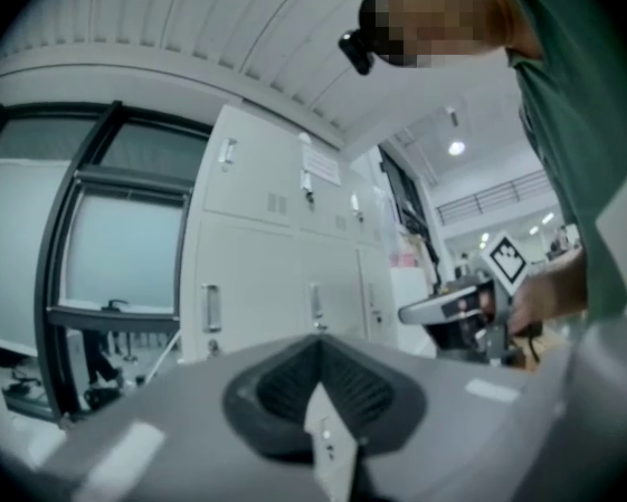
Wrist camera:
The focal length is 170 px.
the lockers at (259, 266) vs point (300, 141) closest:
The lockers at (259, 266).
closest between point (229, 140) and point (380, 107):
Point (229, 140).
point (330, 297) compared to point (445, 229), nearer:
Point (330, 297).
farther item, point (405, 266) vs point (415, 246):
Point (415, 246).
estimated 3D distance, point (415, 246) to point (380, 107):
56.9 in.
